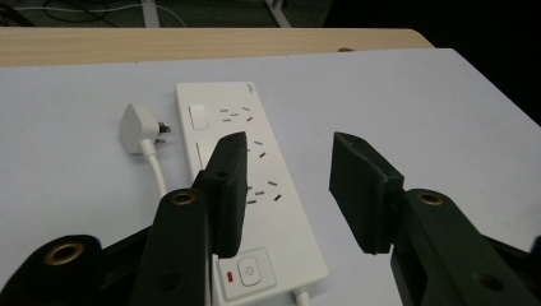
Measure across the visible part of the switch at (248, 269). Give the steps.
Actual span ≈ 1.8 cm
Opposite edges: (245, 257), (253, 284)
Span in pixels = √((253 − 245)² + (284 − 257)²) = 28 px
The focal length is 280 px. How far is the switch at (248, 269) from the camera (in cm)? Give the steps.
Depth = focal length × actual span ÷ span in pixels = 280 × 1.8 ÷ 28 = 18.0 cm
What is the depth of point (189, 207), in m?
0.070
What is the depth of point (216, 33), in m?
0.411
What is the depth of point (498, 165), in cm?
38.1
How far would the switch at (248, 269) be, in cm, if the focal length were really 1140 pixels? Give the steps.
Depth = focal length × actual span ÷ span in pixels = 1140 × 1.8 ÷ 28 = 73.3 cm
